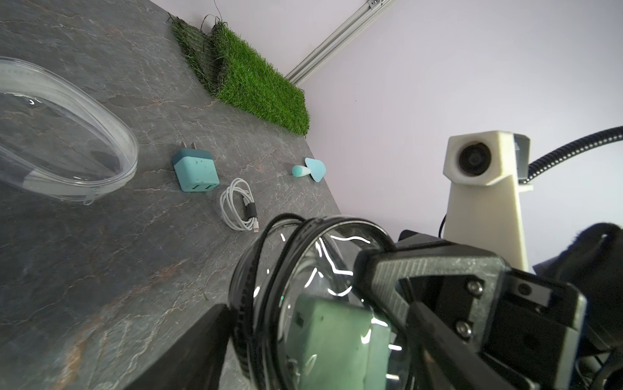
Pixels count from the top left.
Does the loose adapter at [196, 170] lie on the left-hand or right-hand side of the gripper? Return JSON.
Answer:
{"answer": "left"}
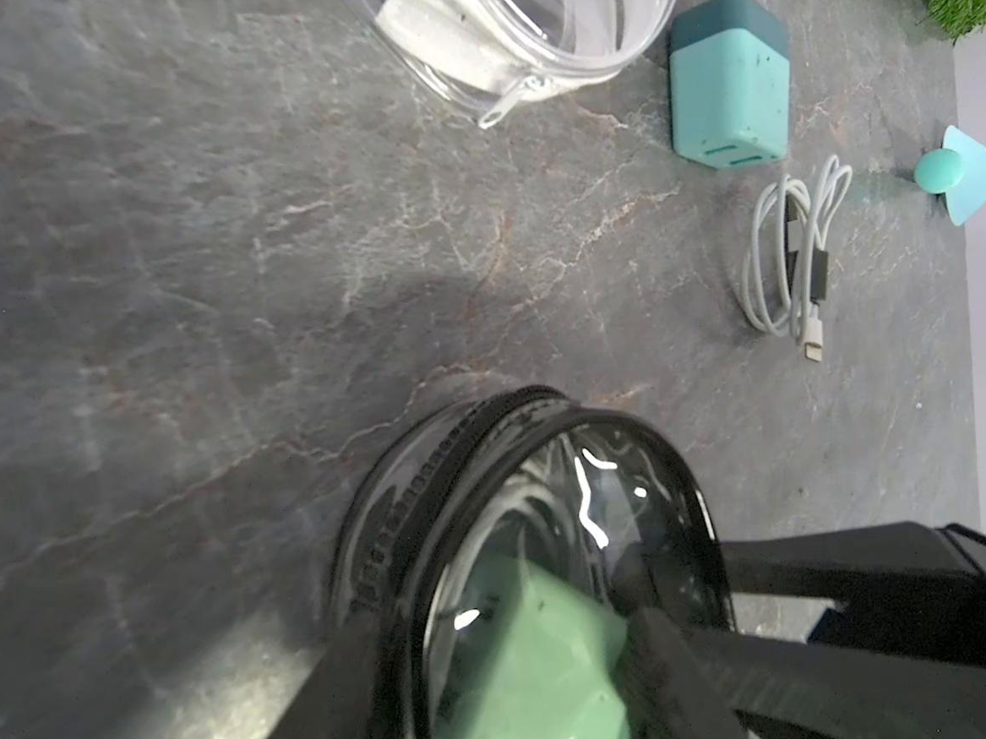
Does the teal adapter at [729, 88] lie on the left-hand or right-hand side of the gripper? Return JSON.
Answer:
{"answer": "right"}
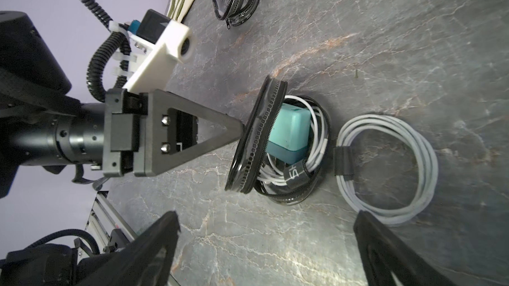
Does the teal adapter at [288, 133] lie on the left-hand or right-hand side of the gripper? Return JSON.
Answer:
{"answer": "right"}
